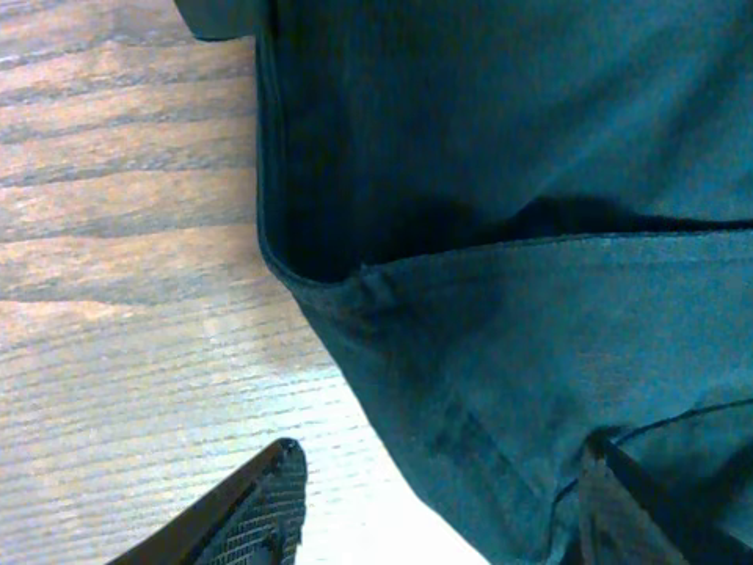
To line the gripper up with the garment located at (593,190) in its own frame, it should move 0.046 meters to the right and 0.032 meters up.
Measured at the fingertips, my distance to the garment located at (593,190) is 0.090 meters.
